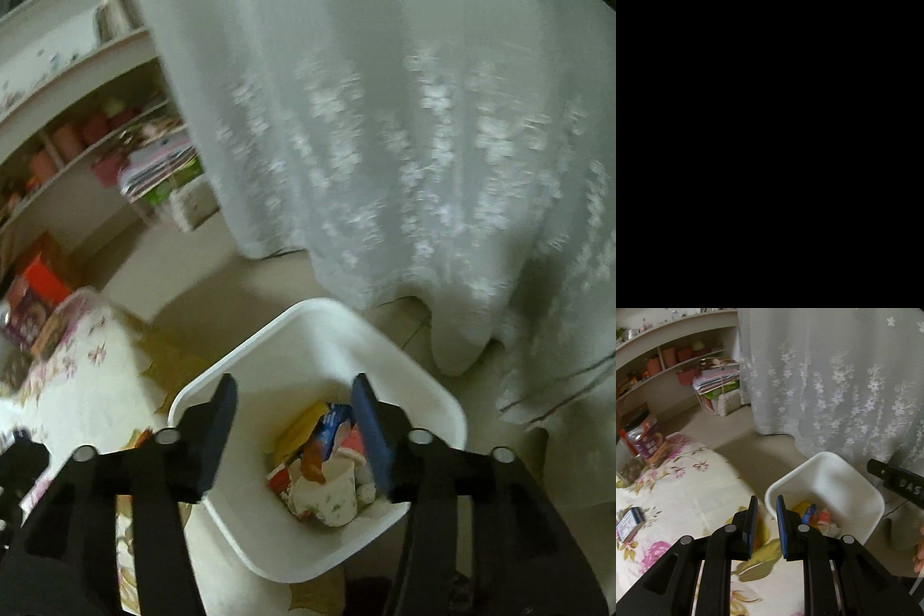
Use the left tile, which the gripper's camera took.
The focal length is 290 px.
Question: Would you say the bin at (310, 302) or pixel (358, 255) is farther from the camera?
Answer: Pixel (358, 255)

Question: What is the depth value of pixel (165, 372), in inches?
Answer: 13.7 inches

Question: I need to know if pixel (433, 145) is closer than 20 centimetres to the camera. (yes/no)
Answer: No

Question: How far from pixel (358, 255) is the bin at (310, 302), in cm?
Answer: 18.3 centimetres

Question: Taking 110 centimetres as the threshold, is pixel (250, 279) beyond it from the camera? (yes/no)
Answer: No

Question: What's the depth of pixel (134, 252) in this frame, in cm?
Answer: 99.7 centimetres

